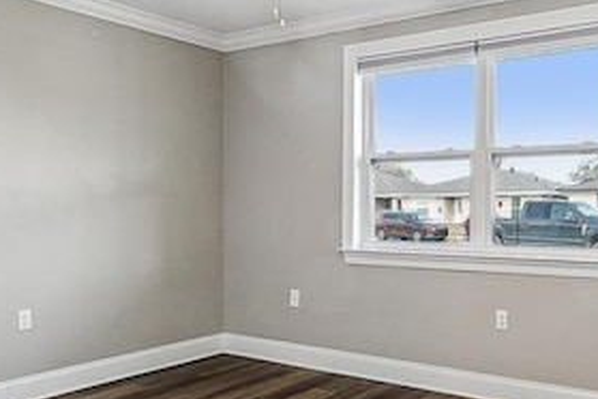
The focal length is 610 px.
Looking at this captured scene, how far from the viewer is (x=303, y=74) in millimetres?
4574

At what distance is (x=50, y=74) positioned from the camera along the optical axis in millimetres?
4169

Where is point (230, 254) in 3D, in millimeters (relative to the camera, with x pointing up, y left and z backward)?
(-436, 498, -5041)

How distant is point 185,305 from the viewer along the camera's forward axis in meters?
4.84

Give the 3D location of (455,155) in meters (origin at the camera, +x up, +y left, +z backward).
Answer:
(0.28, -1.02, -3.83)

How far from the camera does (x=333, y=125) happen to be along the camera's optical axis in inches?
173

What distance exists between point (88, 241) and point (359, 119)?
194cm

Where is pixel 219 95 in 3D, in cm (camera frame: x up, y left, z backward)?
(82, 58, -508)

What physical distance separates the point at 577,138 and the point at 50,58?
323 cm

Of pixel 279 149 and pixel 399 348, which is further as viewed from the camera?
pixel 279 149

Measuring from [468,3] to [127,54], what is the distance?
2.34 metres

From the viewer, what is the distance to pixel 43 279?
4122mm

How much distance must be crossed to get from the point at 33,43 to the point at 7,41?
0.14 meters

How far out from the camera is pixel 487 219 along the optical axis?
12.0 ft

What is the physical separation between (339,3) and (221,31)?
3.87 feet

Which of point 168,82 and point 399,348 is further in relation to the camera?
point 168,82

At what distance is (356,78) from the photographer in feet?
14.1

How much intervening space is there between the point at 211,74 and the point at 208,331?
2.00 m

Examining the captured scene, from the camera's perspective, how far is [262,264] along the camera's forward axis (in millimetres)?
4824

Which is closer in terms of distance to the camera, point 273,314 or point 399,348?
point 399,348

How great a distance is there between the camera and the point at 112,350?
14.5 feet
